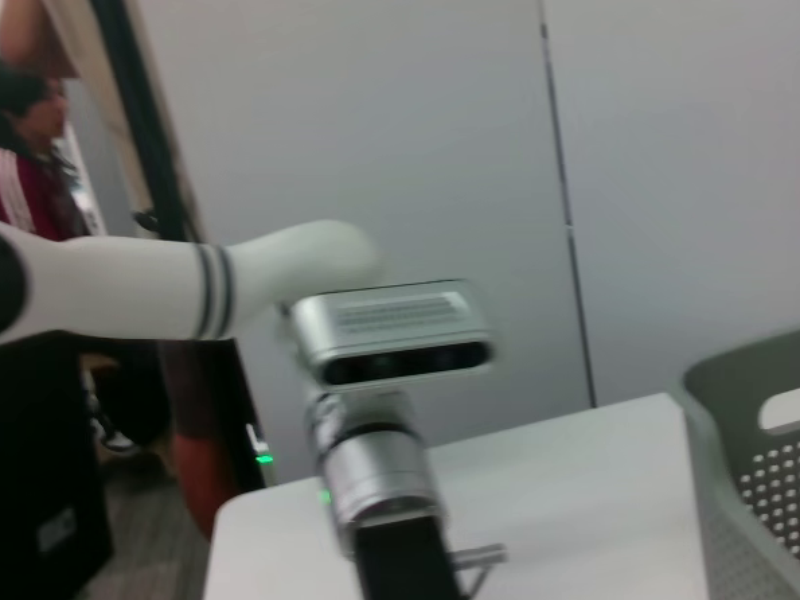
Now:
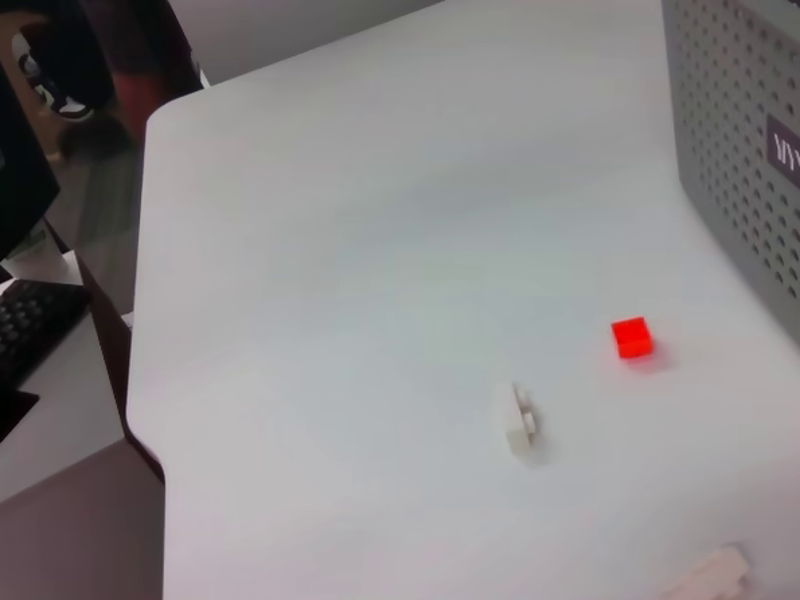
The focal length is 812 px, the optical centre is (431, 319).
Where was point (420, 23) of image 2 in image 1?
[474, 456]
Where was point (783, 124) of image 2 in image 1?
out of view
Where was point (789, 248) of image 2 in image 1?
out of view
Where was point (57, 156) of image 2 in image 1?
hidden
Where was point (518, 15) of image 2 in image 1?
[562, 463]
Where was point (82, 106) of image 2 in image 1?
[130, 442]
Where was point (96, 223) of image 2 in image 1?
[113, 559]
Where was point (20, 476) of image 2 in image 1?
out of view
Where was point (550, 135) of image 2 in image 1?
[593, 595]
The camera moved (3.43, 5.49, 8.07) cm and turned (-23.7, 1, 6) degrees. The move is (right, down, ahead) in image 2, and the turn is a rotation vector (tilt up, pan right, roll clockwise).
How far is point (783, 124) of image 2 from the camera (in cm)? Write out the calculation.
Same point in image 1: out of view, so can't triangulate
Depth ≈ 30.1 cm
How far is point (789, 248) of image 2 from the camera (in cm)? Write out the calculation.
Same point in image 1: out of view, so can't triangulate
Depth ≈ 33.4 cm
